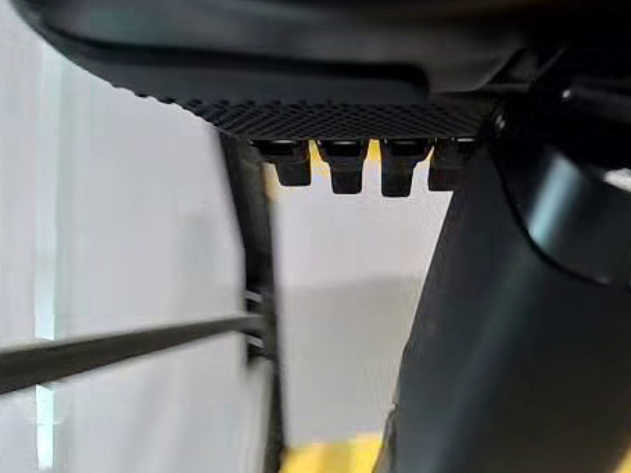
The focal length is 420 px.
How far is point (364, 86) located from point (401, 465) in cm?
7.4

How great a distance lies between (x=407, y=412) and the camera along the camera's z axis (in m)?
0.084

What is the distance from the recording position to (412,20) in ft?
0.163

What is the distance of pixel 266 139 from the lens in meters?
0.098

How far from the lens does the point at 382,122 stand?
7.7cm

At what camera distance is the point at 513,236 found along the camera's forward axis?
0.184 ft

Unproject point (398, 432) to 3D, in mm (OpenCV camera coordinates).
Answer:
(17, 41, 88)

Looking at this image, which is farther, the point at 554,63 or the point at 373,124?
the point at 373,124

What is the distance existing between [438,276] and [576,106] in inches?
1.41

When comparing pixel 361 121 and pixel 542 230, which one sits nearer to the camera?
pixel 542 230

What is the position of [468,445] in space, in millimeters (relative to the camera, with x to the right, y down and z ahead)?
(27, 37, 73)

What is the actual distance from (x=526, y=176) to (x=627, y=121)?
1.4cm

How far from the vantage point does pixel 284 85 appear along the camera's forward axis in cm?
6.3

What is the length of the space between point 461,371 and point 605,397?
0.071 ft

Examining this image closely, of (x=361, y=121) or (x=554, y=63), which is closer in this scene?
(x=554, y=63)

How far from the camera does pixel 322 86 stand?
0.062 meters

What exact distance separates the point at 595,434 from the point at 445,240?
38 mm

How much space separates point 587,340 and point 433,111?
0.139 feet

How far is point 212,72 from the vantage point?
0.205 ft

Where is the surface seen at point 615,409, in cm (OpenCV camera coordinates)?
(4.4, 2.6, 5.8)

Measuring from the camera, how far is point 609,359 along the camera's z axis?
0.056 m
